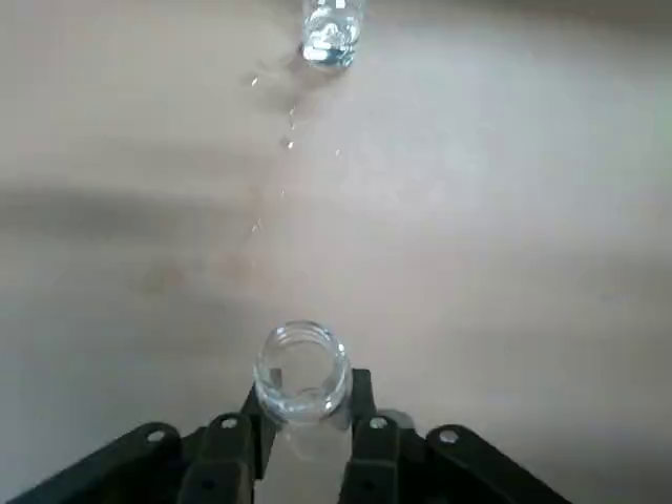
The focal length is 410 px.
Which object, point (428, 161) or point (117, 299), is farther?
point (428, 161)

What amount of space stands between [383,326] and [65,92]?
13.40 inches

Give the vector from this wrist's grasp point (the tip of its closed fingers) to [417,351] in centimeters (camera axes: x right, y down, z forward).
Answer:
(6.5, 1.6, 13.5)

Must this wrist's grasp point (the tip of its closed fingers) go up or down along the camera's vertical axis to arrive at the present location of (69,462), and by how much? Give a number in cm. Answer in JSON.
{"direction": "down", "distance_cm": 7.0}

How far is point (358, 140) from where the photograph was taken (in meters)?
0.369

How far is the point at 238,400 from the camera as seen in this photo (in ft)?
0.865

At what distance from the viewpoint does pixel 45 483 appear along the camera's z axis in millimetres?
86

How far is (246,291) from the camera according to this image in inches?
11.64

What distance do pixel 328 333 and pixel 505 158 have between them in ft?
1.039

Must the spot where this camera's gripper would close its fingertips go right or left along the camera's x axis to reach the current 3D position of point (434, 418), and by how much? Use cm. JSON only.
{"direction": "right", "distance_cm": 7.3}

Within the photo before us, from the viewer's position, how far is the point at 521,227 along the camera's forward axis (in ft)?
1.144

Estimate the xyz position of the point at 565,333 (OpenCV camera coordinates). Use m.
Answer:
(0.174, 0.058, 0.310)

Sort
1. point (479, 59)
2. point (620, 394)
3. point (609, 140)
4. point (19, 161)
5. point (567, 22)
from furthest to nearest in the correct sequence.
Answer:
point (567, 22), point (479, 59), point (609, 140), point (19, 161), point (620, 394)

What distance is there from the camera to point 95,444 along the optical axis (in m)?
0.244

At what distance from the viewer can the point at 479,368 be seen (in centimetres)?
29.1

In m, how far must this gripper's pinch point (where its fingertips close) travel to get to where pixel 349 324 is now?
0.139

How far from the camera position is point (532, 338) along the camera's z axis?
1.002 feet

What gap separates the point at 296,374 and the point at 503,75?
1.395 feet

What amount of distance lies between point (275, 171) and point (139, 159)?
0.368ft

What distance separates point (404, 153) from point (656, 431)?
11.19 inches

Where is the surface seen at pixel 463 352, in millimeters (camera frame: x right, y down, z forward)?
(91, 68, 295)

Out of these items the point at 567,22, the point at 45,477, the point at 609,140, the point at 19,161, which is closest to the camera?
the point at 45,477

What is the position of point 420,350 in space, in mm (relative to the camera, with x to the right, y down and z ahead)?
(59, 66, 292)

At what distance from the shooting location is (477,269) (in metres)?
0.326

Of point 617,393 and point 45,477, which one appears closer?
point 45,477

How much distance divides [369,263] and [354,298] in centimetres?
3.2
